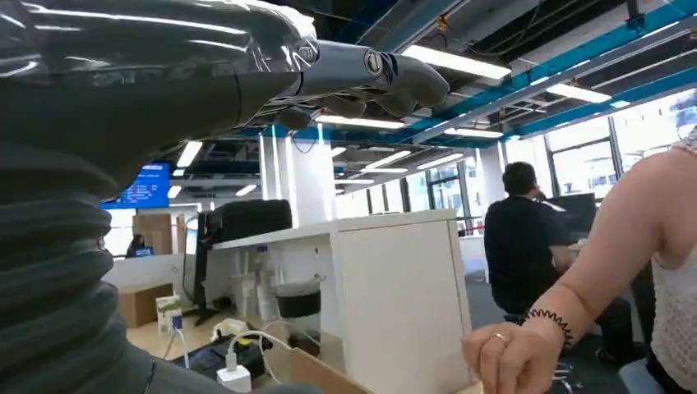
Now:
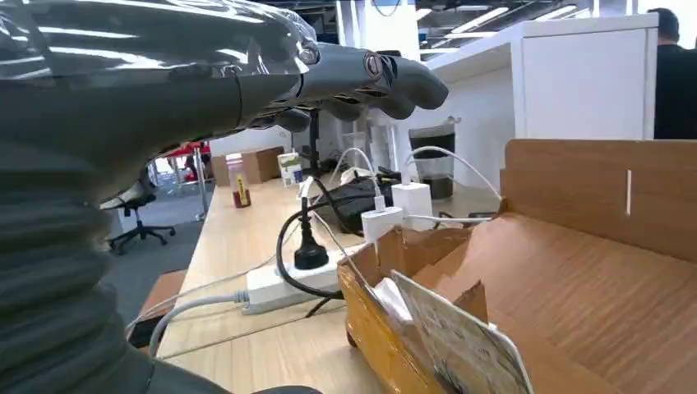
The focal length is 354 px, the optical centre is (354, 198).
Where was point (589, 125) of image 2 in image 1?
[408, 303]
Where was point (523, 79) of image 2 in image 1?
[339, 266]
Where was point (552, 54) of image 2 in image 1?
[365, 244]
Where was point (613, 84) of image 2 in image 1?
[425, 265]
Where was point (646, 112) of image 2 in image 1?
[459, 287]
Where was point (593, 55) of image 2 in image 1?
[404, 242]
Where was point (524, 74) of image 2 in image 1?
[340, 262]
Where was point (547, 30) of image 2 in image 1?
[359, 225]
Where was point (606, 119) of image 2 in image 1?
[423, 296]
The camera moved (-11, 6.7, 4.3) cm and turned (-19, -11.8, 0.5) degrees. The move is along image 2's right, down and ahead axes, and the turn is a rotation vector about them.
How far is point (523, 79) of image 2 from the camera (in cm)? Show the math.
In image 1: (339, 266)
Lens distortion: small
With the camera's turn undone = (339, 266) rotated by (19, 11.8, -0.5) degrees = (413, 147)
Disparity in x = 413 - 523 = -110 px
Pixels from centre = 413 - 354 = 59 px
Depth = (focal length * move right - pixels from centre * move ahead) / disparity = (354 * (-11) - 59 * 4.3) / (-110) = (-3894 - 253.7) / (-110) = -4147.7 / (-110) = 37.7 cm
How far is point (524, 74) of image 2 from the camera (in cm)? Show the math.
In image 1: (340, 262)
Lens distortion: small
With the camera's turn undone = (340, 262) rotated by (19, 11.8, -0.5) degrees = (414, 143)
Disparity in x = 414 - 524 = -110 px
Pixels from centre = 414 - 354 = 60 px
Depth = (focal length * move right - pixels from centre * move ahead) / disparity = (354 * (-11) - 60 * 4.3) / (-110) = (-3894 - 258) / (-110) = -4152 / (-110) = 37.7 cm
